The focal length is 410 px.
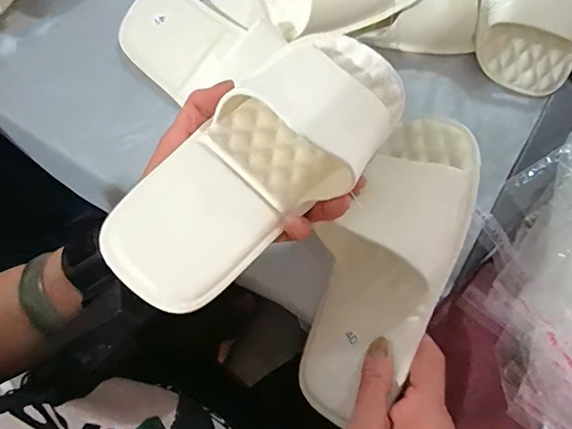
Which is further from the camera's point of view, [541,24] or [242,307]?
[242,307]

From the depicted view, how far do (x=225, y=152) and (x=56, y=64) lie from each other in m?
0.276

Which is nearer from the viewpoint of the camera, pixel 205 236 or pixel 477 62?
pixel 205 236

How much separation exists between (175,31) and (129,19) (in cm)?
5.2

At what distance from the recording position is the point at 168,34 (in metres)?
0.383

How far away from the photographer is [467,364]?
0.320 m

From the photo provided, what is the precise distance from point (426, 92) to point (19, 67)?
0.402 m

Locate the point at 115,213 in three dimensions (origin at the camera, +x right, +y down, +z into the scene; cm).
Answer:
(-9.8, 0.0, 23.6)

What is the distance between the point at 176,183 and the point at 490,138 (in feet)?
0.967

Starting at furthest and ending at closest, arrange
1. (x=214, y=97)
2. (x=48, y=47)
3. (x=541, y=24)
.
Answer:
(x=48, y=47) → (x=541, y=24) → (x=214, y=97)

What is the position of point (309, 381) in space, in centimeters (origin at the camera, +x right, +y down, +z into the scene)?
(1.7, 12.6, 31.1)

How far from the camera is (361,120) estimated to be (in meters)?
0.271

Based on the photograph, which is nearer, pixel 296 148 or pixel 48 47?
pixel 296 148

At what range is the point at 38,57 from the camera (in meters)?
0.417

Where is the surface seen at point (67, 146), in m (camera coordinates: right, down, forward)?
(-0.244, -0.076, 0.460)

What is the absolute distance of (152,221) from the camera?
24.4 cm

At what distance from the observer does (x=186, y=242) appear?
247 millimetres

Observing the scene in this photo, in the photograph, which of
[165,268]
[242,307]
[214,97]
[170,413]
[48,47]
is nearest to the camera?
[165,268]

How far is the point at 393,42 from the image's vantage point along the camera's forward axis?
0.403 meters

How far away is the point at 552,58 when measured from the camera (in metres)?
0.389

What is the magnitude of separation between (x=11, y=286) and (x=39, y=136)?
21.3 cm

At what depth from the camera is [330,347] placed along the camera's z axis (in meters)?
0.310

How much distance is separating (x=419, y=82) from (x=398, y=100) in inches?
3.92
